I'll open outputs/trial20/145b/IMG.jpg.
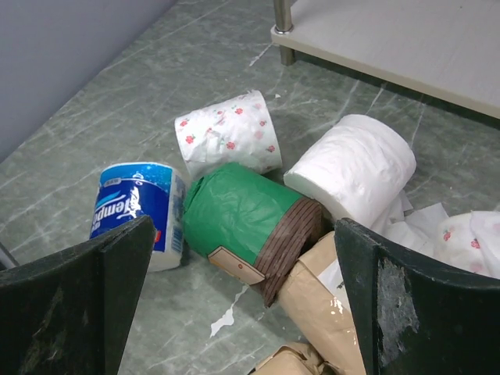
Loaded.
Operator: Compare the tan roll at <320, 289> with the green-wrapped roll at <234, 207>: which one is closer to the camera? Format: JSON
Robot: {"value": "tan roll"}
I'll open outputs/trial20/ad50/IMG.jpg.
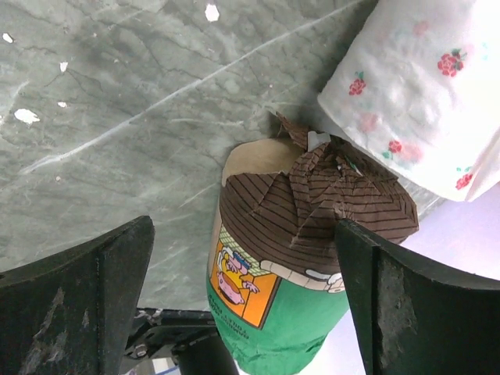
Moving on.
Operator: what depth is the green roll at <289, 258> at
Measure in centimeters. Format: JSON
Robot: {"value_cm": 15.6}
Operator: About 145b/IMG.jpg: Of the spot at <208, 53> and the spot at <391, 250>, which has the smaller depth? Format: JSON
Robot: {"value": "spot at <391, 250>"}
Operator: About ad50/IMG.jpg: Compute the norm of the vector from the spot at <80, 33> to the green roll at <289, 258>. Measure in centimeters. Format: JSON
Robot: {"value_cm": 13.6}
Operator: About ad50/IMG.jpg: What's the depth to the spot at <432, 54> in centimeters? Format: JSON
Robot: {"value_cm": 12.4}
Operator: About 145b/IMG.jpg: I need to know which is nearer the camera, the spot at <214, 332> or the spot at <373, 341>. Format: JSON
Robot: {"value": "spot at <373, 341>"}
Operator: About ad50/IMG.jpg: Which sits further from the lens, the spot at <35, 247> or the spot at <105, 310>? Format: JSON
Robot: {"value": "spot at <35, 247>"}
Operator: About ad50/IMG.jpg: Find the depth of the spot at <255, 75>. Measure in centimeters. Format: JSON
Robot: {"value_cm": 17.3}
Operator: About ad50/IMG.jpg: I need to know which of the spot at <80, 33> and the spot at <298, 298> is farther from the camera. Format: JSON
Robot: {"value": "spot at <298, 298>"}
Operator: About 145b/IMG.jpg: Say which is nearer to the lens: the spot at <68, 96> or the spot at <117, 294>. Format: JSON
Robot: {"value": "spot at <117, 294>"}
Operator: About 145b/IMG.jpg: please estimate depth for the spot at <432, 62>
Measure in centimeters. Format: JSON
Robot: {"value_cm": 40.2}
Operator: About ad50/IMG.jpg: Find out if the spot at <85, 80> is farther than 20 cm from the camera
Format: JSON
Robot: {"value": false}
